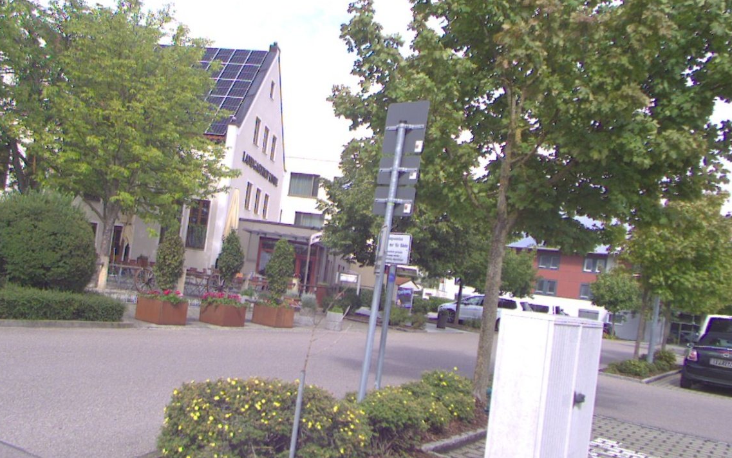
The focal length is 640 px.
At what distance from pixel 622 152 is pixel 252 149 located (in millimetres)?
28758

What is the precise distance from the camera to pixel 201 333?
12.8m

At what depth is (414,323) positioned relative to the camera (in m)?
23.4

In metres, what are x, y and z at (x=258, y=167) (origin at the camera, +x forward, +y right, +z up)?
(36.62, -6.29, 3.42)

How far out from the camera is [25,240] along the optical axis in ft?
34.7

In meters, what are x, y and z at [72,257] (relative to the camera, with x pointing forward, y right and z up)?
(11.12, -5.38, -0.50)

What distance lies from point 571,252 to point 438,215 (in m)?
2.05

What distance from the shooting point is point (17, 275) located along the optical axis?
417 inches

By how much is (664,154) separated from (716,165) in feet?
6.13

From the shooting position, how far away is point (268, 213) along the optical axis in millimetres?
40086

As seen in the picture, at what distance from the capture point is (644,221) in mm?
8295

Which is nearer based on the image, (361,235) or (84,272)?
(84,272)

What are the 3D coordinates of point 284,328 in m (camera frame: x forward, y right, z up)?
(16.57, -2.19, -2.54)

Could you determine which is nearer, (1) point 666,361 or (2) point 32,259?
(2) point 32,259

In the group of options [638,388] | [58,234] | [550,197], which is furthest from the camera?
[638,388]

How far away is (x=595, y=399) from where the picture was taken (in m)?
4.63

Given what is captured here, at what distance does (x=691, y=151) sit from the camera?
6.99 metres

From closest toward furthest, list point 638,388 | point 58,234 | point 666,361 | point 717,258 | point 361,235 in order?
point 58,234 → point 638,388 → point 717,258 → point 666,361 → point 361,235

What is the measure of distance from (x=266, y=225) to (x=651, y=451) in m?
28.2

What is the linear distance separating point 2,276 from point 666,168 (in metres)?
10.7

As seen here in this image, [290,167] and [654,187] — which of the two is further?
[290,167]

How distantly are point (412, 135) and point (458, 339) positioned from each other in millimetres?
16902

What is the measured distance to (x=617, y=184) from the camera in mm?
7531
